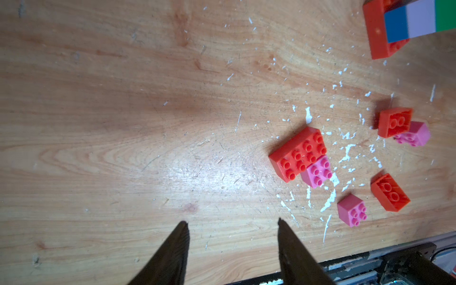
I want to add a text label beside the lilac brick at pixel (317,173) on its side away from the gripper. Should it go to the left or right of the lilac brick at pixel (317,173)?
right
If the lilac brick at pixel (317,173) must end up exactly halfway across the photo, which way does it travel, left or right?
left
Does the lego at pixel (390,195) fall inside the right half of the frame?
yes
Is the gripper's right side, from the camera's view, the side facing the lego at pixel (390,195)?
yes
